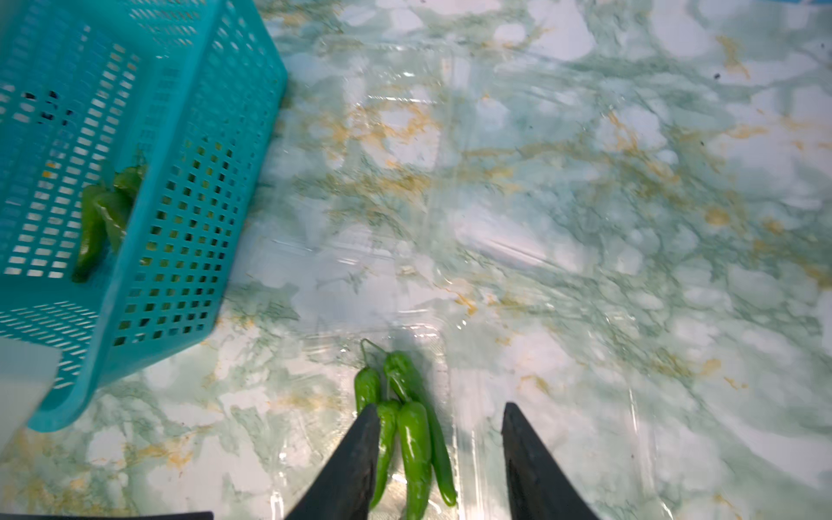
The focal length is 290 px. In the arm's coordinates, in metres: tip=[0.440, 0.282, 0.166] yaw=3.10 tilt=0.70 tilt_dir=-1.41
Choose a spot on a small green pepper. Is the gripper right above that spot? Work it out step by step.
Small green pepper: pixel (93, 233)
Spot straight below the gripper: (460, 364)
Gap right in the image ≈ -0.377 m
Gap up in the image ≈ 0.113 m
Image right, in the arm's axes = (cos(yaw), sin(yaw)) = (cos(3.10), sin(3.10)) = (-0.999, 0.042)
Image up, in the arm's axes = (-sin(yaw), cos(yaw)) = (-0.042, -0.999)
Move = gap right × image right + gap up × image up = -0.377 × (-0.999, 0.042) + 0.113 × (-0.042, -0.999) = (0.372, -0.129) m
Target = tip + move = (0.440, 0.282) + (0.372, -0.129) = (0.812, 0.153) m
Distance to move = √(0.372² + (-0.129)²) = 0.394 m
Lined up (within 0.02 m)? 0.394 ≥ 0.02, so no
